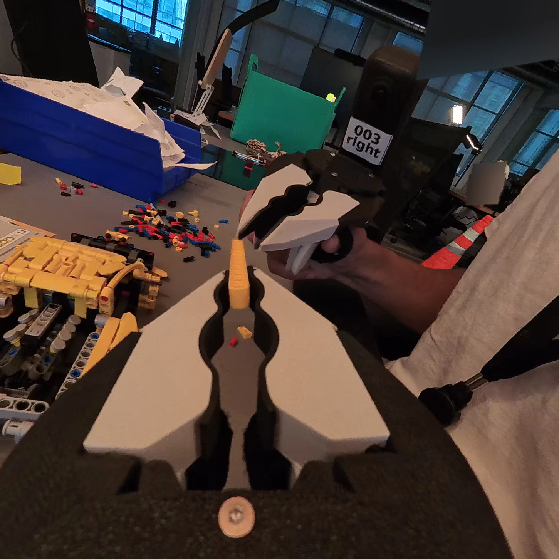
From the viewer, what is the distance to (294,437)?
0.220 ft

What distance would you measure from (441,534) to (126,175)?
54.9cm

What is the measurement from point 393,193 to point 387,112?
3.348 feet

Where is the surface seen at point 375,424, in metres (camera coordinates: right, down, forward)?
(0.021, 0.032, 0.069)

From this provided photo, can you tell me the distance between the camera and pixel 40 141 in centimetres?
46.4

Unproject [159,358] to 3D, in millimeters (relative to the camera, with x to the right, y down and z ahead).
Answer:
(-33, 22, 80)

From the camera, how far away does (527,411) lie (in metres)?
0.218

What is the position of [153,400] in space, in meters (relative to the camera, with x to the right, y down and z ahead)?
(-0.030, 0.029, 0.069)

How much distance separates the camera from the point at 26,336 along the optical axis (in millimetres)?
165

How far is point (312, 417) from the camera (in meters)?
0.069

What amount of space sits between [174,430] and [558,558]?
21.6 centimetres

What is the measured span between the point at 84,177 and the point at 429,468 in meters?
0.591

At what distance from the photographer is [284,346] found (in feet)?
0.295

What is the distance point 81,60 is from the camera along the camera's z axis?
1.274 metres

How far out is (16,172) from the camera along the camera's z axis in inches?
16.79

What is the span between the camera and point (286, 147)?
1.374 metres

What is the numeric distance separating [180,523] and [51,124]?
0.588 metres

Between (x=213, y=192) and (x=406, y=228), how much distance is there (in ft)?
12.224
